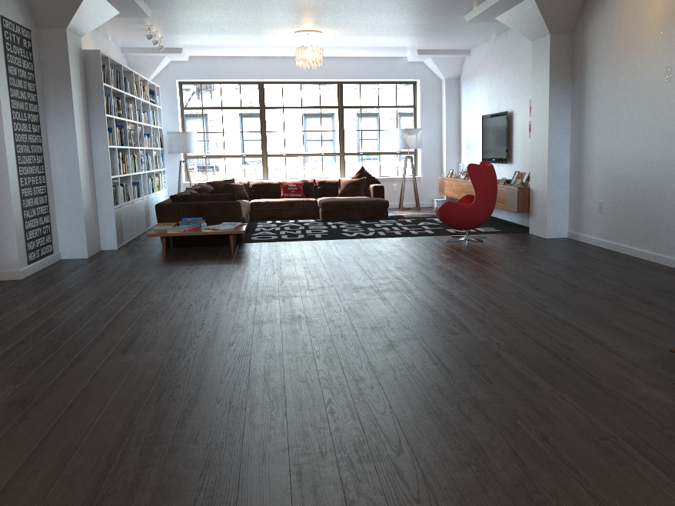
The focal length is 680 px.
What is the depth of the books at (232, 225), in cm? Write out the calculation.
Endpoints: (221, 223), (244, 223)
Actual span ≈ 28.5 cm
Apparent span = 244 - 221 = 23 px
Distance from the camera = focal length × actual span / apparent span = 680 × 28.5 / 23 = 842.6 cm
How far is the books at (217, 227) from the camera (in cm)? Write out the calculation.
Endpoints: (204, 226), (238, 225)
Actual span ≈ 41.3 cm
Apparent span = √((238 - 204)² + (226 - 225)²) = 34 px
Distance from the camera = focal length × actual span / apparent span = 680 × 41.3 / 34 = 826.0 cm
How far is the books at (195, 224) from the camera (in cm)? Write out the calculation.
Endpoints: (179, 225), (207, 225)
Actual span ≈ 35.4 cm
Apparent span = 207 - 179 = 28 px
Distance from the camera = focal length × actual span / apparent span = 680 × 35.4 / 28 = 859.7 cm
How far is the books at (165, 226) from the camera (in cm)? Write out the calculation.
Endpoints: (152, 227), (178, 225)
Actual span ≈ 31.6 cm
Apparent span = √((178 - 152)² + (227 - 225)²) = 26 px
Distance from the camera = focal length × actual span / apparent span = 680 × 31.6 / 26 = 826.5 cm
